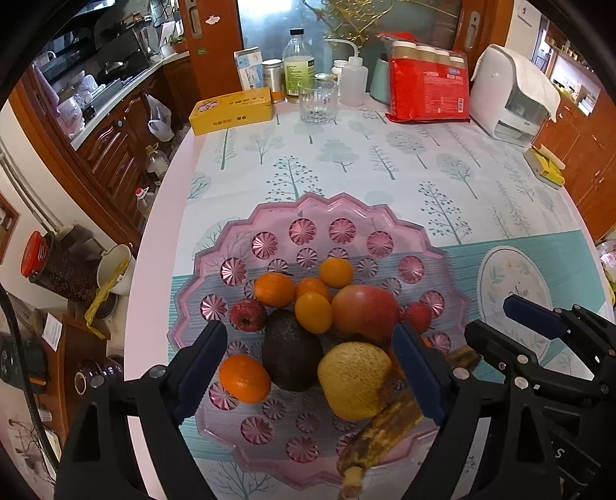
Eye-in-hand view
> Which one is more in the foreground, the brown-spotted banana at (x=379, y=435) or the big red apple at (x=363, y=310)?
Of the brown-spotted banana at (x=379, y=435) and the big red apple at (x=363, y=310), the shallower in depth is the brown-spotted banana.
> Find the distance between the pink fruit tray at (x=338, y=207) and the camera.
Along the camera's viewing axis, the pink fruit tray at (x=338, y=207) is 10 inches out.
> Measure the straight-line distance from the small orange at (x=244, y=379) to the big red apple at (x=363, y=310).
The straight-line distance between the small orange at (x=244, y=379) and the big red apple at (x=363, y=310) is 4 inches.
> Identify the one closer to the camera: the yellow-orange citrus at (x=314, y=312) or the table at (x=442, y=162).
For the yellow-orange citrus at (x=314, y=312) versus the table at (x=442, y=162), closer to the camera is the yellow-orange citrus.
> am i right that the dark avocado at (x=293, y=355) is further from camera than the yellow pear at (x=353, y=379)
yes
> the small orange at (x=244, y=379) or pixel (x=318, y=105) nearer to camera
Of the small orange at (x=244, y=379) and pixel (x=318, y=105), nearest the camera position is the small orange at (x=244, y=379).
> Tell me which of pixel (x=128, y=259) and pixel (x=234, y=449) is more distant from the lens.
Of the pair pixel (x=128, y=259) and pixel (x=234, y=449), the one farther out is pixel (x=128, y=259).
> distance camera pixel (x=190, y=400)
Pixel (x=190, y=400) lies at roughly 3 inches from the camera.
